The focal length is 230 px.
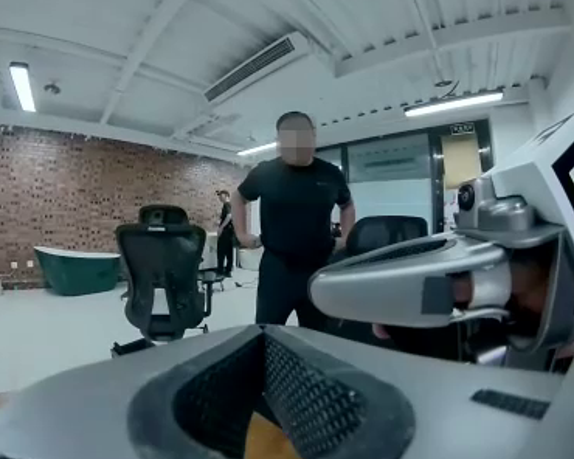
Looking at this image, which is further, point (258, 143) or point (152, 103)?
point (258, 143)

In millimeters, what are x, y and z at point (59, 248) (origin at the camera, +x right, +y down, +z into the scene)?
(-3501, 356, 2661)

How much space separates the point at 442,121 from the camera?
338.6cm

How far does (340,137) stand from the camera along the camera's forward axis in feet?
14.649

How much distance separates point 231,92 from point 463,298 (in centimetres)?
299.8

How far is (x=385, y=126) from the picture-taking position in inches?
155.51

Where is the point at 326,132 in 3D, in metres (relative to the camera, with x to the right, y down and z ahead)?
(0.837, -1.973, 4.561)

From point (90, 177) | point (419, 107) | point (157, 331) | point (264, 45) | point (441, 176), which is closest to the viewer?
point (157, 331)

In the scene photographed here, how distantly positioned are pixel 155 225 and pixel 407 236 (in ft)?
3.916

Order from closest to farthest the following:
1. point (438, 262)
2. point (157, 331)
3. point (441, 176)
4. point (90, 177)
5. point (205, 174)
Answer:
point (438, 262) < point (157, 331) < point (90, 177) < point (441, 176) < point (205, 174)

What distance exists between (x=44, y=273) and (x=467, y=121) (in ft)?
22.815

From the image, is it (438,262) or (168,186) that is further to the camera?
(168,186)

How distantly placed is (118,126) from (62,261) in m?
2.561

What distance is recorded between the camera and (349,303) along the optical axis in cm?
11.9

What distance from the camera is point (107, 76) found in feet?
7.044

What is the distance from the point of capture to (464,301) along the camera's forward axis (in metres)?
0.103

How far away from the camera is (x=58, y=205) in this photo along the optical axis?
2.618 metres

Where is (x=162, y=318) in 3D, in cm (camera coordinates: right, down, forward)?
(-73.1, 54.5, 123.2)

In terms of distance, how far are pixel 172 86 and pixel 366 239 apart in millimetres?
3261

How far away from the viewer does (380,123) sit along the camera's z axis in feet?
12.836

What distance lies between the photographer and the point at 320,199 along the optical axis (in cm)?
111.9

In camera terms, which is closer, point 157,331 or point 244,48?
point 157,331

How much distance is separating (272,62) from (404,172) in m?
3.114
